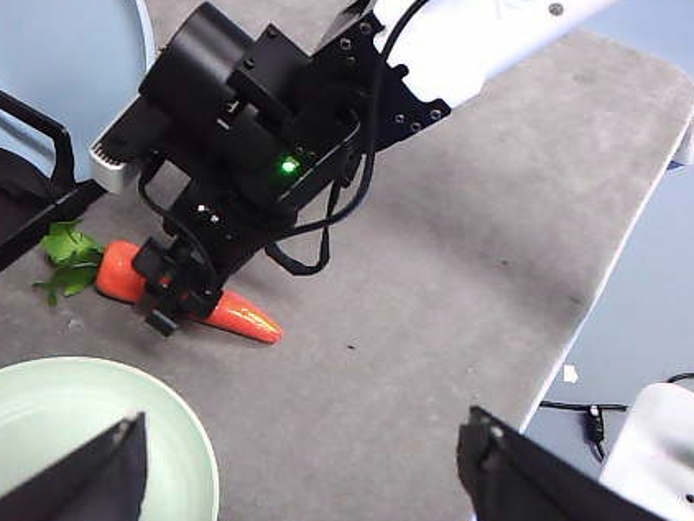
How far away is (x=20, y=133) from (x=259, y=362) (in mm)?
277

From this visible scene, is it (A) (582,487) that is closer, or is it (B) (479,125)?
(A) (582,487)

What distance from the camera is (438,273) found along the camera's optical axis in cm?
59.4

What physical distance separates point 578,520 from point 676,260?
174.1 cm

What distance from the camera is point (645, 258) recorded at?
1.680 metres

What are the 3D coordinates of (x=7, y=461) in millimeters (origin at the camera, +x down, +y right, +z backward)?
(123, -208, -445)

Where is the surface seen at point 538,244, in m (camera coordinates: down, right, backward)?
(-0.013, 0.157, -0.623)

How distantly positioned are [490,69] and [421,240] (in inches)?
10.24

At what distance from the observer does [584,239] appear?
63.1cm

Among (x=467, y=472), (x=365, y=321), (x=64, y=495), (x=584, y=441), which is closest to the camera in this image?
(x=64, y=495)

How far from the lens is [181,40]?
37.1 cm

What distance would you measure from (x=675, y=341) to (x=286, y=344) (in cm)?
122.4

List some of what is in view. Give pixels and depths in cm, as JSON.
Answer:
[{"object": "pale blue plate", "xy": [51, 22], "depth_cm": 57.5}]

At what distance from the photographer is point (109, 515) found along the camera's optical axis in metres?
0.107

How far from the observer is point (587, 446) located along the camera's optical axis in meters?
1.354

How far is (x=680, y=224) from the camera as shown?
69.37 inches

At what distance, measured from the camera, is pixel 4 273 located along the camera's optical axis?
21.86 inches

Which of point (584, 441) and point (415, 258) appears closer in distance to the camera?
point (415, 258)
